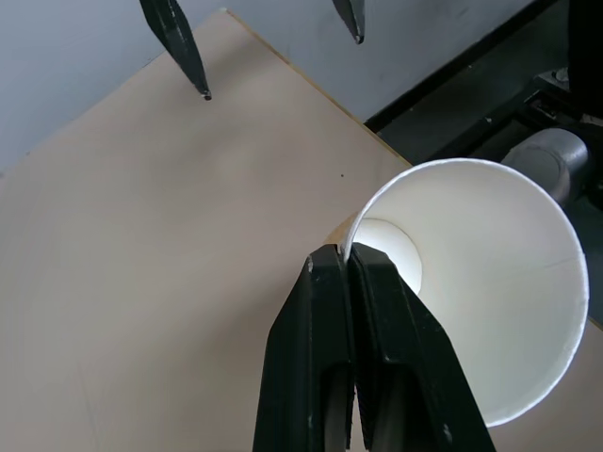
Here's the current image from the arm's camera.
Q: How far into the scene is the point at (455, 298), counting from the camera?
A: 13.9 cm.
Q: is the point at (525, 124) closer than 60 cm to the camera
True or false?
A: False.
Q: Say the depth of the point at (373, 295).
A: 6.9 cm.
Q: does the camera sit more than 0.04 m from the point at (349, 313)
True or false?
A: True.
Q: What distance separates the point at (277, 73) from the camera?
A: 44.6 cm.
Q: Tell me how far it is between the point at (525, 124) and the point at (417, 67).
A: 32.2 cm.
